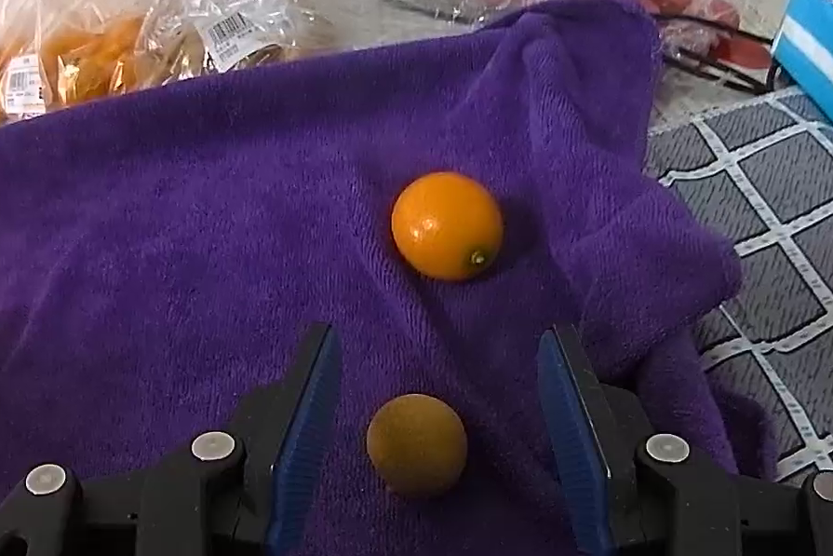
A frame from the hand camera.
Gust hitting the towel at (169,211) on its centre-facing side: would it move right or left in the photo?
=> Left.
Suppose the right side of the image were blacked out. Would the part of the towel at (169,211) be hidden?
=> No.
